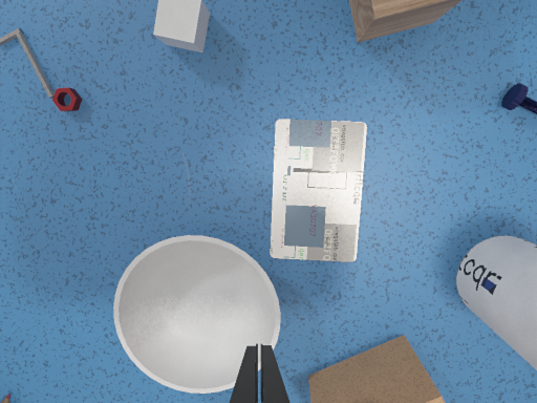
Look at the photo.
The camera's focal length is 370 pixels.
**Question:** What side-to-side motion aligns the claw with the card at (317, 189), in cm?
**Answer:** Best guess: 3.6 cm to the right.

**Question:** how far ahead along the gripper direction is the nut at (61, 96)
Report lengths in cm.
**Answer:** 9.0 cm along the approach axis.

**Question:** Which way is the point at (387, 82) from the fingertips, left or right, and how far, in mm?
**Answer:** About 75 mm to the right.

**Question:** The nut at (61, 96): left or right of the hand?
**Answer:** Should be left.

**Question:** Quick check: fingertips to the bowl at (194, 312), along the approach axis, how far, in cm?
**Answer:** 8.7 cm ahead.

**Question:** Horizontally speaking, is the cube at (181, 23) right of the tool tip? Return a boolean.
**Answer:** false

